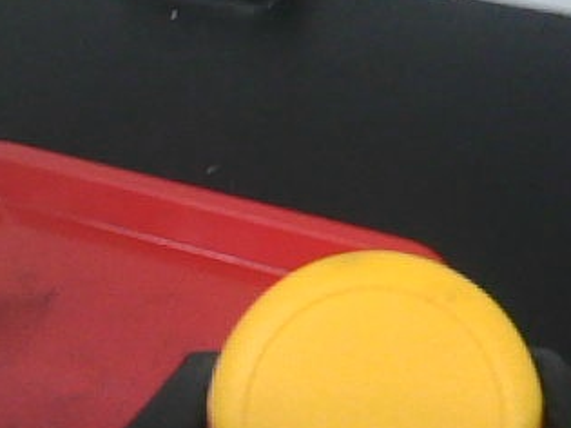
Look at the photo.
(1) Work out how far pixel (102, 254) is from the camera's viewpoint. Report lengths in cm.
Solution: About 55.2 centimetres
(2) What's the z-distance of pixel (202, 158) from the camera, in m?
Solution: About 0.624 metres
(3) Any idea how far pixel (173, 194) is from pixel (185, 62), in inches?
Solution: About 8.1 inches
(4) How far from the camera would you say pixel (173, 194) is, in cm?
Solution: About 54.6 centimetres
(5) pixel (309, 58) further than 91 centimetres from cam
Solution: No
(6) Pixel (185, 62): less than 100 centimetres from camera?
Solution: Yes
